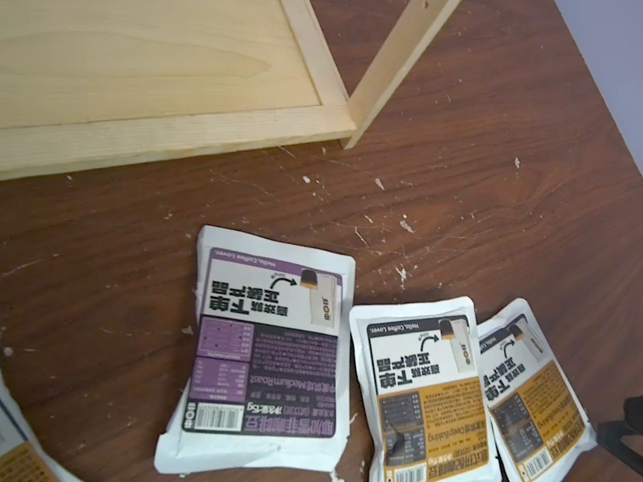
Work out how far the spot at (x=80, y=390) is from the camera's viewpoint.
209 mm.

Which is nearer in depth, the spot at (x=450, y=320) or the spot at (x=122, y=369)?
The spot at (x=122, y=369).

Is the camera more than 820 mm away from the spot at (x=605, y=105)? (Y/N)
N.

